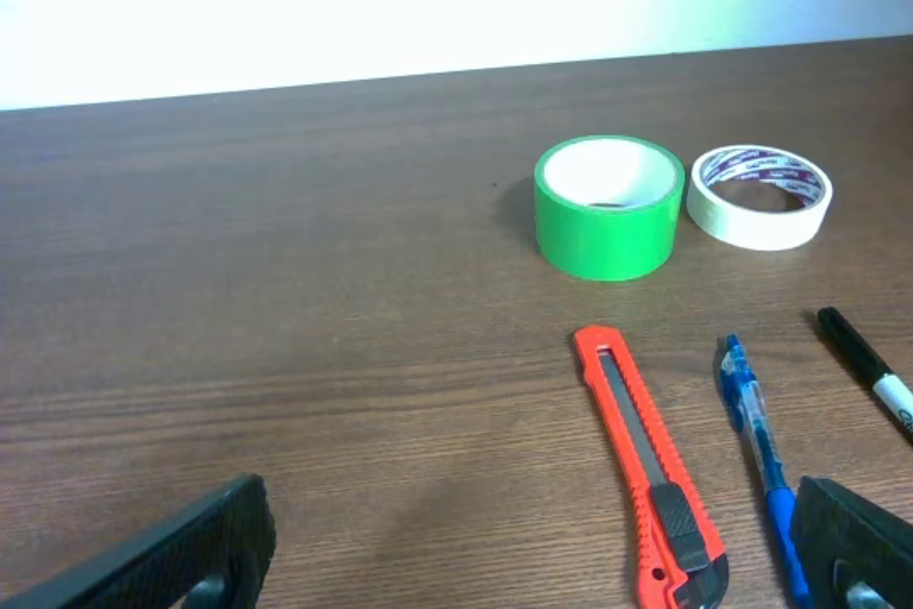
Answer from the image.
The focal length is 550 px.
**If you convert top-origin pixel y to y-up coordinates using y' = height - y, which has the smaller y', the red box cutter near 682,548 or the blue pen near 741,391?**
the red box cutter

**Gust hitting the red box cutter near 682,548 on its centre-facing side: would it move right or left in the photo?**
right

